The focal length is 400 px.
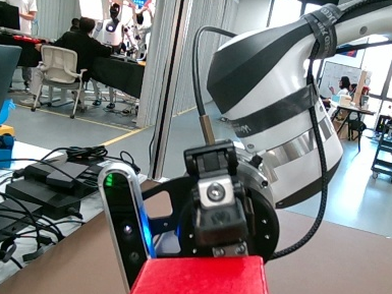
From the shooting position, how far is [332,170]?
0.406m

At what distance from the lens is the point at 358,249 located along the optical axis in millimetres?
1153

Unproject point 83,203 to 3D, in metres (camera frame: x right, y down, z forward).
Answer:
(-0.310, 0.159, 1.106)

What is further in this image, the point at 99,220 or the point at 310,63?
the point at 99,220

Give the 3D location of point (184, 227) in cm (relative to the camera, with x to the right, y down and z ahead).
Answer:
(-0.8, 5.8, 28.2)

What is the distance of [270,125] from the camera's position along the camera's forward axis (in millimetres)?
393

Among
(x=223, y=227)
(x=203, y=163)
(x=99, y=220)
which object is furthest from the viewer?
(x=99, y=220)

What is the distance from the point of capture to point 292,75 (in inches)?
15.20

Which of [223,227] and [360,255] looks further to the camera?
[360,255]

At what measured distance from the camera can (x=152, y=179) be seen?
1365mm

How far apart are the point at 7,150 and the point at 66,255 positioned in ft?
1.953

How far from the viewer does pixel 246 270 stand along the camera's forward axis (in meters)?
0.148

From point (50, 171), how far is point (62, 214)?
176mm

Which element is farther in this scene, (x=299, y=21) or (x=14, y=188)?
(x=14, y=188)

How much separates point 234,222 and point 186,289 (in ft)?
0.252

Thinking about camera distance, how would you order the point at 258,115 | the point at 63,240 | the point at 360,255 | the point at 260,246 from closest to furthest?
the point at 260,246 → the point at 258,115 → the point at 63,240 → the point at 360,255

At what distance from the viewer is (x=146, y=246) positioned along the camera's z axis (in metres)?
0.280

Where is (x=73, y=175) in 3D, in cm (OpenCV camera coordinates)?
(-33.6, 8.1, 111.8)

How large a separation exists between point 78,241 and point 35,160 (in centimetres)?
45.9

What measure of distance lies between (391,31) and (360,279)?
2.494 feet

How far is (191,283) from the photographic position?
0.142m

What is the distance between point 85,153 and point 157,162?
234mm

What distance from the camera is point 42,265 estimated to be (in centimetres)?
80.1
